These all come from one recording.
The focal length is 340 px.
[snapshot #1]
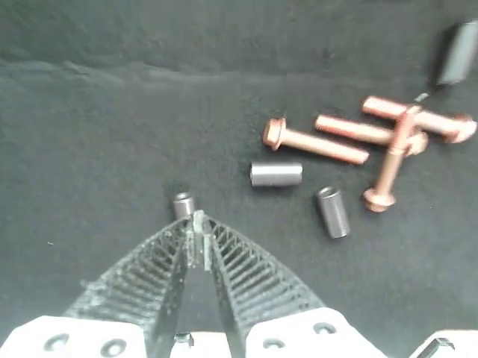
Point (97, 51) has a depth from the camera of 21.3 cm.
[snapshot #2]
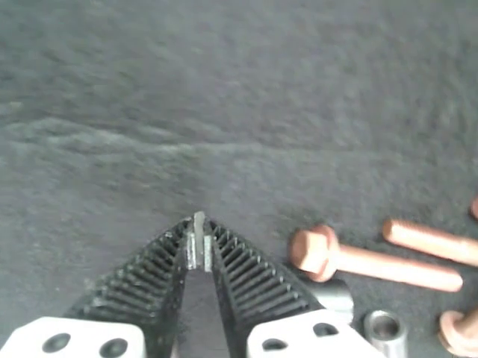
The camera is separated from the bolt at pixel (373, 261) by 12.3 cm.
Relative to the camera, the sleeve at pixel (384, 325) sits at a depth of 14.1 cm.
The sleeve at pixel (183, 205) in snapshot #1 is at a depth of 23.1 cm.
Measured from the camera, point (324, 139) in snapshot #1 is 22.7 cm away.
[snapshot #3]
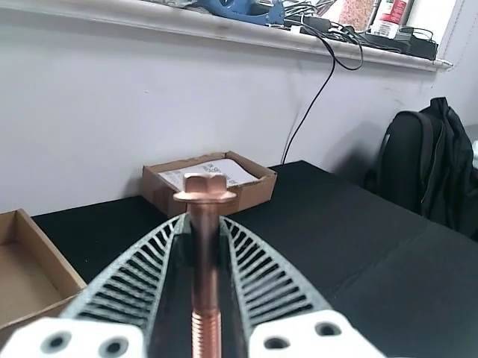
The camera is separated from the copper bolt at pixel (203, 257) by 11.8 cm.
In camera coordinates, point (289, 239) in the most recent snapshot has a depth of 42.3 cm.
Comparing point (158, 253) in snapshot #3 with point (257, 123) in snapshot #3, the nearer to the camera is point (158, 253) in snapshot #3.
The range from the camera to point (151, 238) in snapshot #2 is 12.4 cm.
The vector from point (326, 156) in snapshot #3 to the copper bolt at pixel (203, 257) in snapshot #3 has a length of 82.4 cm.
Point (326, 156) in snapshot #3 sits 89.7 cm from the camera.
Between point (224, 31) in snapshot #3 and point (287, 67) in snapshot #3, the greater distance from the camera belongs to point (287, 67) in snapshot #3.
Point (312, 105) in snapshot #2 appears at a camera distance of 9.9 cm.
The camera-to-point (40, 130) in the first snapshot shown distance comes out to 22.4 cm.
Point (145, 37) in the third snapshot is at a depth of 43.7 cm.
